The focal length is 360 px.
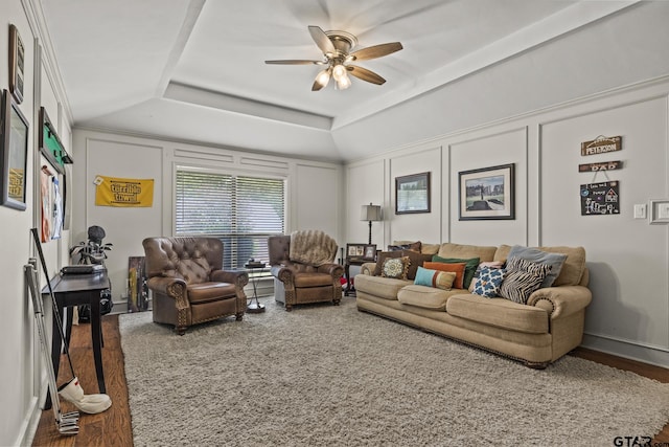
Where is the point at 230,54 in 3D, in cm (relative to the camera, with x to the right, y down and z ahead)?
(-103, -166, 356)

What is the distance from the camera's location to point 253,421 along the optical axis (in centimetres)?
209

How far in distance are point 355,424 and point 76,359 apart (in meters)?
2.57

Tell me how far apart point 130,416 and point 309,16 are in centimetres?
311

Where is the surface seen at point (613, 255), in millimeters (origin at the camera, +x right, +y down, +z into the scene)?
(2584, 301, 3342)

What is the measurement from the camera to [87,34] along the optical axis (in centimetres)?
245

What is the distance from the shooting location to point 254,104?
196 inches

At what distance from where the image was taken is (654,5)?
258 cm

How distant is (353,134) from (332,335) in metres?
3.33

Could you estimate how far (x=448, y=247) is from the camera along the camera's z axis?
4523 mm

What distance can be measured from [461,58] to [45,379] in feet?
14.7

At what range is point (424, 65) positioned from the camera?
154 inches

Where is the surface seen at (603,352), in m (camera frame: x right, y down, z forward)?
(2.51, 1.20, 3.37)

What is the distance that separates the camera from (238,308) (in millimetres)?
4234

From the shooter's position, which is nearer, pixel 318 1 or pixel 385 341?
pixel 318 1

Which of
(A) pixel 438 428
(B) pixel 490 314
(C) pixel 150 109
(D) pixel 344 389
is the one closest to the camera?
(A) pixel 438 428

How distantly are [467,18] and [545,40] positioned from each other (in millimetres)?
724

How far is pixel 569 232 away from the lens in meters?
3.66

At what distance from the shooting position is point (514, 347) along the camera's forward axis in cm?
297

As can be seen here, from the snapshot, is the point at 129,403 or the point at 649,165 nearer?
the point at 129,403

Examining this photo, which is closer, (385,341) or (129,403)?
(129,403)

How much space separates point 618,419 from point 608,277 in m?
1.66

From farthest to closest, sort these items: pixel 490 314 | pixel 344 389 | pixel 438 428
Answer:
pixel 490 314, pixel 344 389, pixel 438 428
